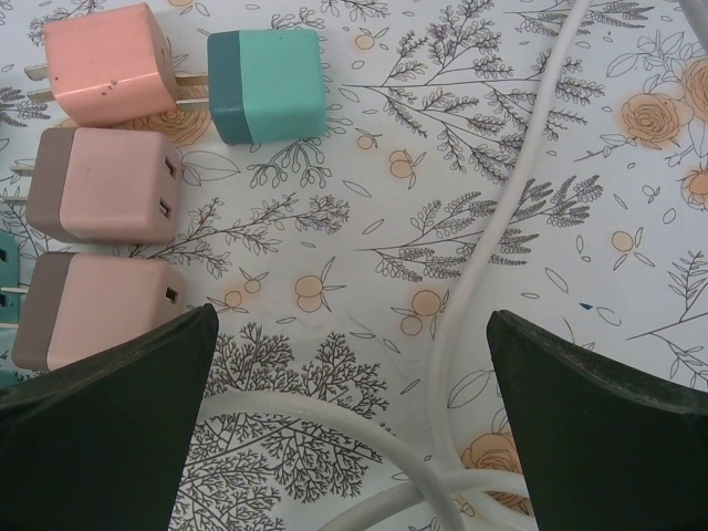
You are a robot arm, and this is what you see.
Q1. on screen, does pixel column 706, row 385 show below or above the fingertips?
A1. Pixel column 706, row 385 appears below the fingertips in the camera image.

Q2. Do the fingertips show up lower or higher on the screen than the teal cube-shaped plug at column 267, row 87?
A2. The fingertips are lower in the 2D image.

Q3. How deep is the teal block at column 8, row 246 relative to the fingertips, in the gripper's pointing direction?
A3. That'd be 3.2 centimeters.

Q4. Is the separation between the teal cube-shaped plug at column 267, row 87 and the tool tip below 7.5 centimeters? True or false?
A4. False.

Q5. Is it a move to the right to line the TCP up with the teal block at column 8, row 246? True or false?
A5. False.

